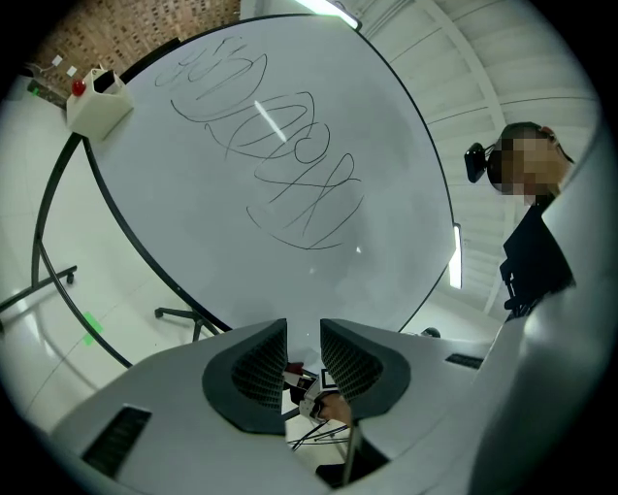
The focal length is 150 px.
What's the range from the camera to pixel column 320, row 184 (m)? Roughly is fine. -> approx. 0.27 m
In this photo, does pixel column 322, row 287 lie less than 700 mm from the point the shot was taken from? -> yes
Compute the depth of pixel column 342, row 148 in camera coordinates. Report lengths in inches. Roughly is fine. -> approx. 11 in
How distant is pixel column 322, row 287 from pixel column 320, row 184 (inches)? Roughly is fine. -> approx. 9 in
